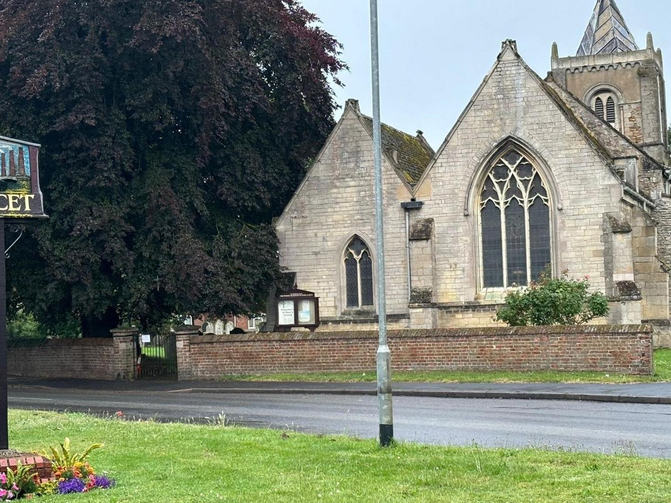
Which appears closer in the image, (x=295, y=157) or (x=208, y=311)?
(x=208, y=311)

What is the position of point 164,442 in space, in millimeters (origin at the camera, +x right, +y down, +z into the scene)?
(-2285, 2547, 13425)

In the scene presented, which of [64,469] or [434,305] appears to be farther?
[434,305]

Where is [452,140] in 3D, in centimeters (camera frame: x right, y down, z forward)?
(391, -371, 3387)

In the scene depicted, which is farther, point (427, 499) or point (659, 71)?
point (659, 71)

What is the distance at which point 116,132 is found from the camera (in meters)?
30.9

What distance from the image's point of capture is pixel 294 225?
3541 cm

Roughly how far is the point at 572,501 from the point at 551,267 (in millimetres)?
24210

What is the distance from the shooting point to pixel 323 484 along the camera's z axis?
32.5 ft

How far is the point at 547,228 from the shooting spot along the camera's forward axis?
32.9m

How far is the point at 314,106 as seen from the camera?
36.8m

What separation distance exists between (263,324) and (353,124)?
8.90m

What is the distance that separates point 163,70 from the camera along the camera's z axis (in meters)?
30.7

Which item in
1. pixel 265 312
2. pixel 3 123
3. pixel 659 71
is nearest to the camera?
pixel 3 123

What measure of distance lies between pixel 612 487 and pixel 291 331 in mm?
22298

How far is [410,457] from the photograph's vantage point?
449 inches

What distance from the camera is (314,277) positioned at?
116ft

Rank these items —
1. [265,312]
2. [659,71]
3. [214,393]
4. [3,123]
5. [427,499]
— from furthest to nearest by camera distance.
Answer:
[659,71], [265,312], [3,123], [214,393], [427,499]

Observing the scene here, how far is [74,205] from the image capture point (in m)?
30.1

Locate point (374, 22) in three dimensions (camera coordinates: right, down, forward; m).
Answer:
(0.51, -3.01, 13.29)

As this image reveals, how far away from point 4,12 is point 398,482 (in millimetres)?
24927

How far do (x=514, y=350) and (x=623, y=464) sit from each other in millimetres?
15483

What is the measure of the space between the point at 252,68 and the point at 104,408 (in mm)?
15601
